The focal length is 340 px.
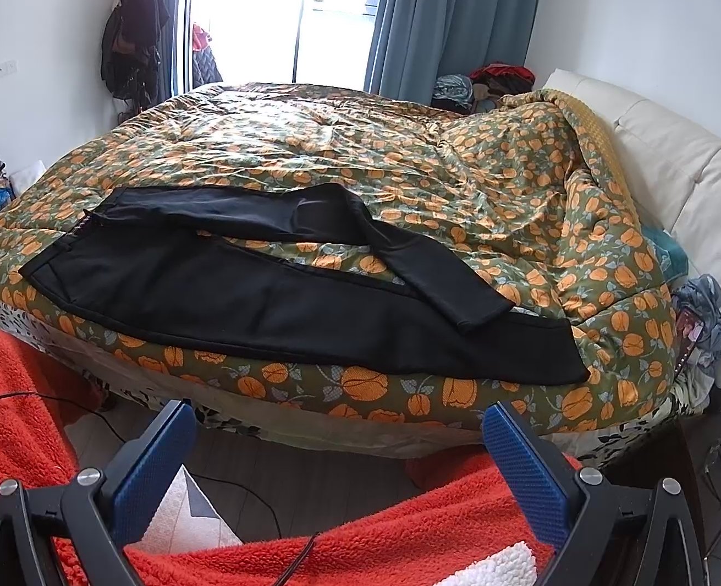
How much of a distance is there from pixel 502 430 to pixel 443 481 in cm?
45.3

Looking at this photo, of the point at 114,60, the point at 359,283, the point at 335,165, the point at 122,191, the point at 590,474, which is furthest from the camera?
the point at 114,60

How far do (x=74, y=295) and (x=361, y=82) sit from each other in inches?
106.37

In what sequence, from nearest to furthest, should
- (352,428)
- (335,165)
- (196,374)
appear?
1. (196,374)
2. (352,428)
3. (335,165)

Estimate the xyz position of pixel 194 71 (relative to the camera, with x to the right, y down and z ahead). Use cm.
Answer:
(-158.1, -221.9, 251.6)

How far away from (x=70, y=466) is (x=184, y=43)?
339.8 centimetres

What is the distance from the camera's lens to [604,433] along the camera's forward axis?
0.434 metres

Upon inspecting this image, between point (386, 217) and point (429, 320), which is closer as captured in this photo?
point (429, 320)

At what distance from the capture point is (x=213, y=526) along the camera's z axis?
0.756 ft

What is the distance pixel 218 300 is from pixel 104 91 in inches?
110.83

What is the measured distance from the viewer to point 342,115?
1.305 metres

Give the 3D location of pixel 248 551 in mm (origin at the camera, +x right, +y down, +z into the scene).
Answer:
(-80, 192, 187)

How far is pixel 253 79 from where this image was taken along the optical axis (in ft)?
8.790

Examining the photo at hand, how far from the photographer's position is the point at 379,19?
1865 mm

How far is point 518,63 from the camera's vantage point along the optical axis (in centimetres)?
202.5

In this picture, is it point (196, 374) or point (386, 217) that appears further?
point (386, 217)

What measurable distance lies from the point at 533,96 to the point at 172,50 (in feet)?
9.190

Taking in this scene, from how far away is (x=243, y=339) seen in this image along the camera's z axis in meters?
0.395

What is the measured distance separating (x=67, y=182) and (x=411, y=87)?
2.237 meters

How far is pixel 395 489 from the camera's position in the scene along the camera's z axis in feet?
2.394

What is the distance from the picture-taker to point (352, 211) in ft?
2.002

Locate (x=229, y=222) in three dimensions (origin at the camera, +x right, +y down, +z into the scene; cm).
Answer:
(-22.9, -12.5, 55.4)
